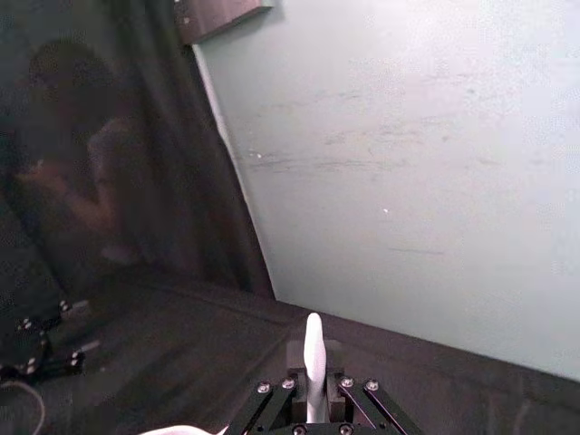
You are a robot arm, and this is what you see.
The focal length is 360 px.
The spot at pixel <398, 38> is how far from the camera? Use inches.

Around 23.4 in.

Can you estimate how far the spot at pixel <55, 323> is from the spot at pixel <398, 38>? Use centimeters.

Around 67.0 cm.

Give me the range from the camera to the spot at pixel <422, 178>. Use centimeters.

Around 67.0 cm.

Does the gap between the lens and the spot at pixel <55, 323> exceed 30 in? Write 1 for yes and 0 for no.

0

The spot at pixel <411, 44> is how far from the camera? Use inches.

Around 23.1 in.

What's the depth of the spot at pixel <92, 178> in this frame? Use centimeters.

Around 84.3 cm.

